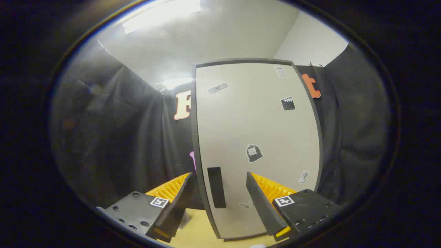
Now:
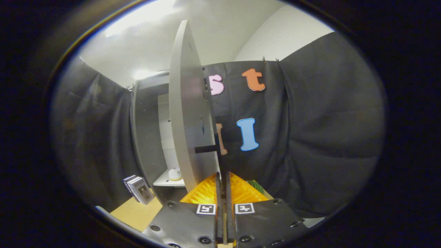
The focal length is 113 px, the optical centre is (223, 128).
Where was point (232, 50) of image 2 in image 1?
[268, 55]
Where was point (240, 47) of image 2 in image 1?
[275, 52]
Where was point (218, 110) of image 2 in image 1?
hidden
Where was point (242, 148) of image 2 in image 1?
hidden
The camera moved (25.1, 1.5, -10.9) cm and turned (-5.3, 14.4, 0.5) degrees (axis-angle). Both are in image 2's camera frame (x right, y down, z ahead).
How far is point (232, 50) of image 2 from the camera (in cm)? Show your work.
Match in image 1: (268, 55)
Lens distortion: too large to triangulate
Depth ≈ 165.3 cm
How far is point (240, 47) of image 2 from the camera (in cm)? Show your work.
Match in image 1: (275, 52)
Lens distortion: too large to triangulate
Depth ≈ 157.1 cm
